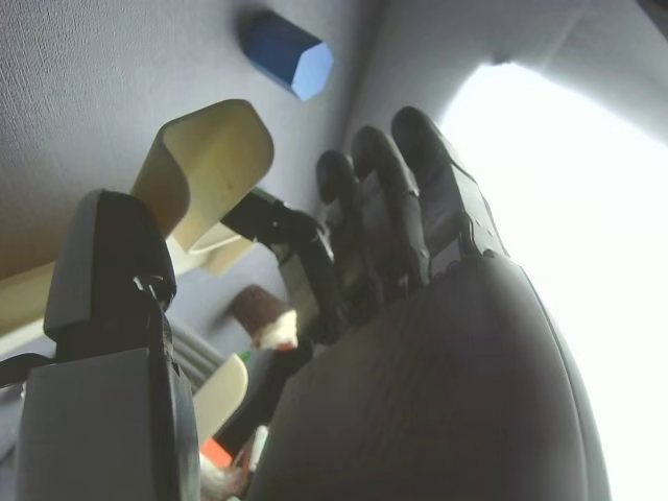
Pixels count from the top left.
farther one between the surface at (63, 191) and the surface at (395, 33): the surface at (395, 33)
distance from camera to the surface at (594, 137): 0.21 metres
Distance (the surface at (443, 92), the surface at (594, 137)): 0.11 metres
the surface at (457, 46)–the surface at (558, 221) distance: 0.14 metres
